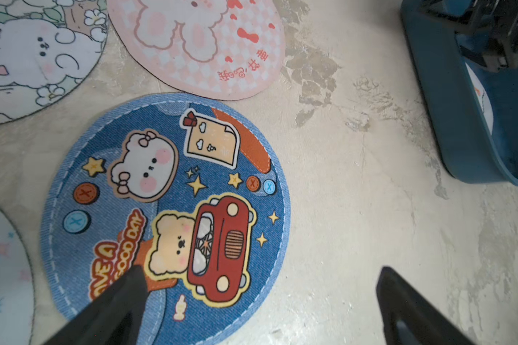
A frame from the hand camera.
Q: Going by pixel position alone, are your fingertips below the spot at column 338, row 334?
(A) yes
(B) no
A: B
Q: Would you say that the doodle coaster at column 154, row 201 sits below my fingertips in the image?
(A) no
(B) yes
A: A
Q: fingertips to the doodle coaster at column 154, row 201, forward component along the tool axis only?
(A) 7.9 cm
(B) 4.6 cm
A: A
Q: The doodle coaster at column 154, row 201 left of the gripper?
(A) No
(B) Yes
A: B
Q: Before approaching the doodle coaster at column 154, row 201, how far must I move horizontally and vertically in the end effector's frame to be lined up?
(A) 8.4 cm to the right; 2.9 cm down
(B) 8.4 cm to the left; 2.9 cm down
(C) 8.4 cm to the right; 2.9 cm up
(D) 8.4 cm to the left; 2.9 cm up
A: B
